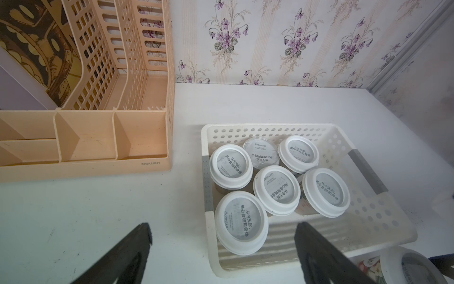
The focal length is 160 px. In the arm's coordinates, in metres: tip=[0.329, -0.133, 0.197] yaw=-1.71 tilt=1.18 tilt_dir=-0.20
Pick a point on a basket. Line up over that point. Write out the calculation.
Basket: at (374, 226)
Spot straight below the gripper: (209, 255)
Offset right in the image ≈ 0.278 m
Offset up in the image ≈ 0.047 m
Image right, in the arm's axes = (cos(yaw), sin(yaw)) = (cos(-1.71), sin(-1.71)) = (-0.139, -0.990)
Image up, in the arm's axes = (-sin(yaw), cos(yaw)) = (0.990, -0.139)
Move = offset right * image right + offset up * image up = 0.278 * (-0.139, -0.990) + 0.047 * (0.990, -0.139) = (0.008, -0.282) m
Target = tip + move = (0.329, -0.133) + (0.008, -0.282) = (0.337, -0.415) m
Length of the move = sqrt(0.008^2 + (-0.282)^2) = 0.282 m
Already lined up (within 0.02 m)? 0.282 >= 0.02, so no
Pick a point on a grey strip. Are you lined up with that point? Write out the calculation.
Grey strip: at (371, 176)
Spot straight below the gripper: (209, 255)
Offset right in the image ≈ 0.272 m
Offset up in the image ≈ 0.109 m
Image right, in the arm's axes = (cos(yaw), sin(yaw)) = (cos(-1.71), sin(-1.71)) = (-0.139, -0.990)
Image up, in the arm's axes = (-sin(yaw), cos(yaw)) = (0.990, -0.139)
Move = offset right * image right + offset up * image up = 0.272 * (-0.139, -0.990) + 0.109 * (0.990, -0.139) = (0.070, -0.284) m
Target = tip + move = (0.329, -0.133) + (0.070, -0.284) = (0.399, -0.417) m
Length of the move = sqrt(0.070^2 + (-0.284)^2) = 0.292 m
Lined up (within 0.02 m)? 0.292 >= 0.02, so no
